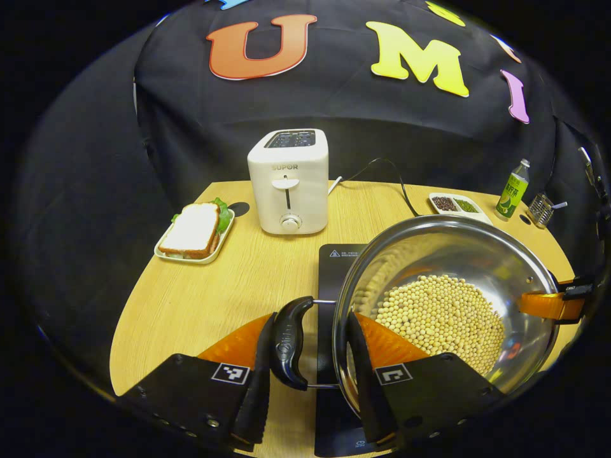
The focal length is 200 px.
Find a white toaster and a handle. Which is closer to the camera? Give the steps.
White toaster: pixel (287, 159), depth ≈ 24.9 cm
Handle: pixel (287, 326), depth ≈ 11.6 cm
Comparison: 11.6 < 24.9
Closer to the camera: handle
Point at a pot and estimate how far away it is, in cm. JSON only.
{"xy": [435, 243], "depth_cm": 19.5}
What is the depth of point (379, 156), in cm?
51.4
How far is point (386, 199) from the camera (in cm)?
45.7
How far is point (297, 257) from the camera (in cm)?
30.9
